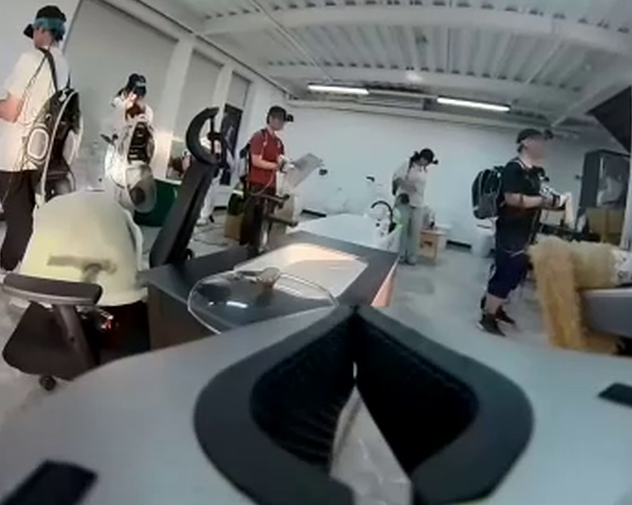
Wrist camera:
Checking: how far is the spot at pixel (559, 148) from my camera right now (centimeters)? 344cm
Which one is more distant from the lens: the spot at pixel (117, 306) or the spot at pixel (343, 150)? the spot at pixel (343, 150)
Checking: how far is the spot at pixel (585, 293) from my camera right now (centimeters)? 13cm
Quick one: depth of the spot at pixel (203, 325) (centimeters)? 51cm
